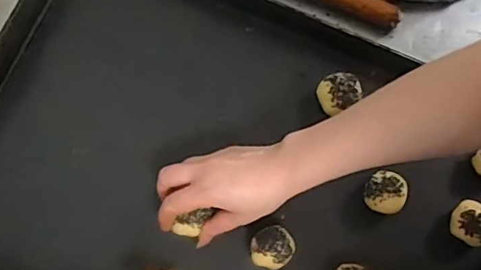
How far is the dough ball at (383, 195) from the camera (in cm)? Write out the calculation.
Opposite edges: (386, 169), (386, 215)
Real size ≈ 4.8 cm
Apparent size = 215 - 169 = 46 px
Focal length ≈ 510 px
Distance from the camera = focal length * real size / apparent size = 510 * 4.8 / 46 = 53.2 cm
